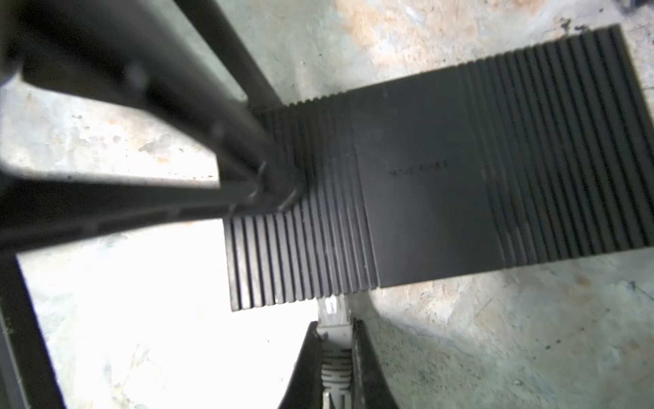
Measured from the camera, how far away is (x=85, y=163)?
124mm

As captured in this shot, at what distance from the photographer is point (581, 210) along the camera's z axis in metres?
0.074

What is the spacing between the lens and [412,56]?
0.108m

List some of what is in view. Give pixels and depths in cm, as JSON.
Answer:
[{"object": "plug", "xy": [332, 311], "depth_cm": 8.4}, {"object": "switch", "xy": [424, 169], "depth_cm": 8.2}]

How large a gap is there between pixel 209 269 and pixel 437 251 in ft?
0.328

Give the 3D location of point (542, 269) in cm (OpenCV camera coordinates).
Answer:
(8.3, 2.6, 9.3)

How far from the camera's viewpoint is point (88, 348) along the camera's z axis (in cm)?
11.2

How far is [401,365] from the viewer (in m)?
0.094

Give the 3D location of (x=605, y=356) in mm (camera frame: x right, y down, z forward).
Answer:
(102, 56, 87)

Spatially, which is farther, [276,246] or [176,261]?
[176,261]

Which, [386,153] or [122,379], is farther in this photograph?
[122,379]

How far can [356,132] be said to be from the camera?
0.086m

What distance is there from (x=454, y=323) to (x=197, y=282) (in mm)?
115

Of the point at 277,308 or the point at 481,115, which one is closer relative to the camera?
the point at 481,115

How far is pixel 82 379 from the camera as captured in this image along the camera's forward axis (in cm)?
11.1

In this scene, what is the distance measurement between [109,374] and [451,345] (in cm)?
15.7

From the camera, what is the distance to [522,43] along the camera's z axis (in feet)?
0.339
